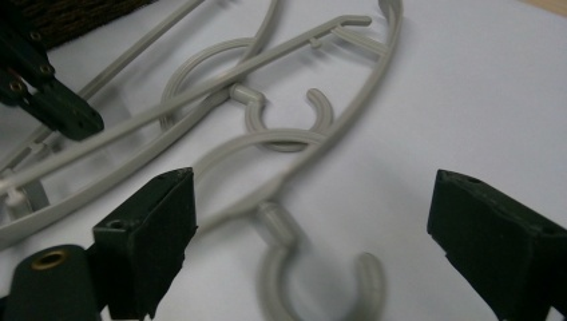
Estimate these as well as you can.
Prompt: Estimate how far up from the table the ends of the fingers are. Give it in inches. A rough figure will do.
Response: 3 inches

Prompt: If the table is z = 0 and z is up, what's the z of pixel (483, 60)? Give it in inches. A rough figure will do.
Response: 0 inches

